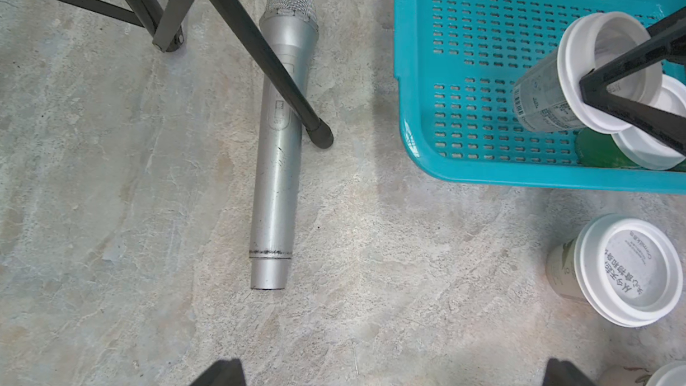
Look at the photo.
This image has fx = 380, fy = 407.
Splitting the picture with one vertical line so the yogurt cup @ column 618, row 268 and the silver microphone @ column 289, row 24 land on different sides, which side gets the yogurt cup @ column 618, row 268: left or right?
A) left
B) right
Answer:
B
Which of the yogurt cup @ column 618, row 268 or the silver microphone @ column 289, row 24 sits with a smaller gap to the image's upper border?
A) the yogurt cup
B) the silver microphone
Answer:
B
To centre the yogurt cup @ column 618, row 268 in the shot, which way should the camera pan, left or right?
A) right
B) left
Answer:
A
